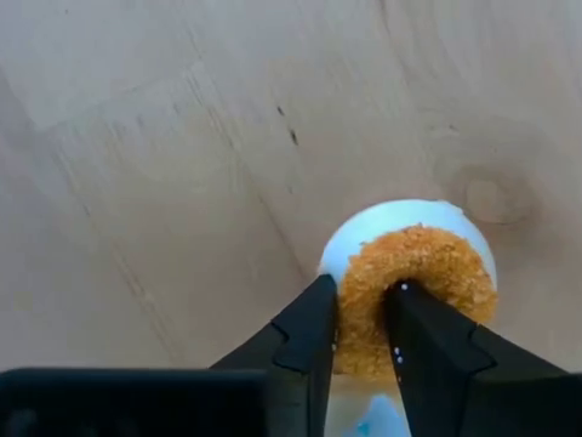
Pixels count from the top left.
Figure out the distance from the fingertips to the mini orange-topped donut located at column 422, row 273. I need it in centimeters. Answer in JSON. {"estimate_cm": 2.4}
